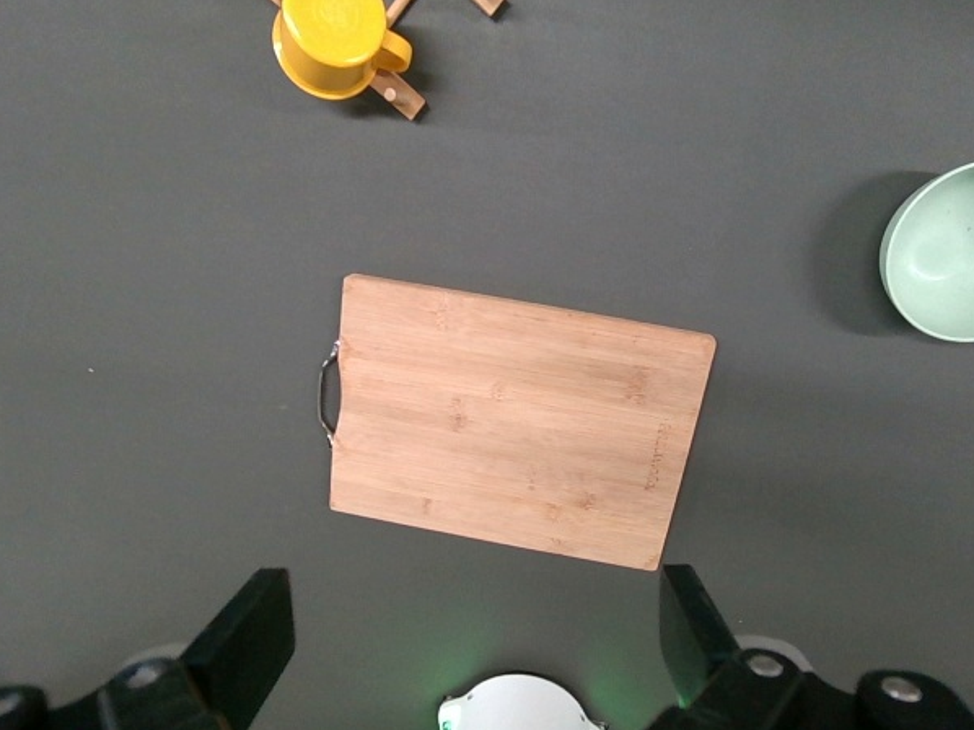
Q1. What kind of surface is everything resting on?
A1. A plain dark grey surface

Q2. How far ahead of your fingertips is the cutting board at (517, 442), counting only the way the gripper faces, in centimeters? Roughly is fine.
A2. 42 cm

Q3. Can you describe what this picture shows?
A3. A wooden board with a metal handle lies in the middle, with a yellow mug on a wooden rack at the top, a pale green bowl at the right edge and black gripper fingers at the bottom.

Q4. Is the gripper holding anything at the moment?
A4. No, the gripper's jaws are open and nothing is held between them.

